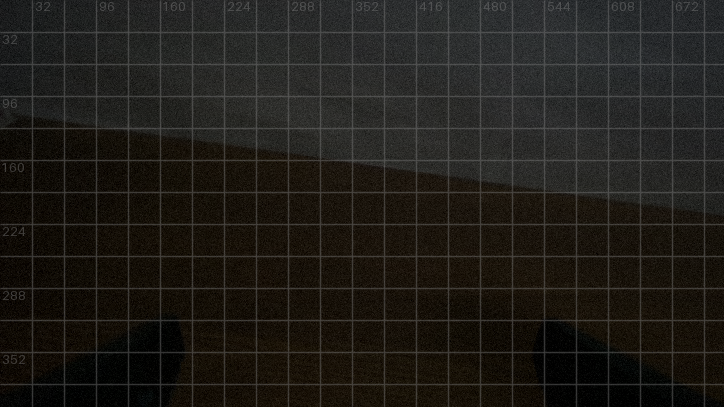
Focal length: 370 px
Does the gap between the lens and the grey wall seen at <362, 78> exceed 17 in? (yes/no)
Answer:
yes
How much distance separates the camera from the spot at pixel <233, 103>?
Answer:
23.4 in
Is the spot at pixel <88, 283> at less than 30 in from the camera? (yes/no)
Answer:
yes
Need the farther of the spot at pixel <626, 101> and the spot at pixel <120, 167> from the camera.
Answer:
the spot at pixel <626, 101>
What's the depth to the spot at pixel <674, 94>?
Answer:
23.2 in
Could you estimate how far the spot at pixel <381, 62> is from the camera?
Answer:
22.3 in
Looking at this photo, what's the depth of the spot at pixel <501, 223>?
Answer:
21.4 in
